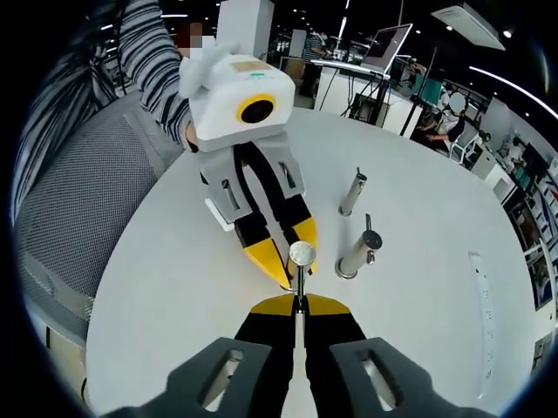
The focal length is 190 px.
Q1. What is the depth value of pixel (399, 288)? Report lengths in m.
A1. about 0.178 m

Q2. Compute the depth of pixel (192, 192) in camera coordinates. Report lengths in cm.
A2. about 23.1 cm

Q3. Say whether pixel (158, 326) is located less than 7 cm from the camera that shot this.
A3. no

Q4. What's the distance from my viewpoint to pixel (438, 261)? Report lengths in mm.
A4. about 206 mm

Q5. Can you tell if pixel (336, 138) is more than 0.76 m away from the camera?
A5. no

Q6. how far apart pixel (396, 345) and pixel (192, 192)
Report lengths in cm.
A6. about 31.6 cm

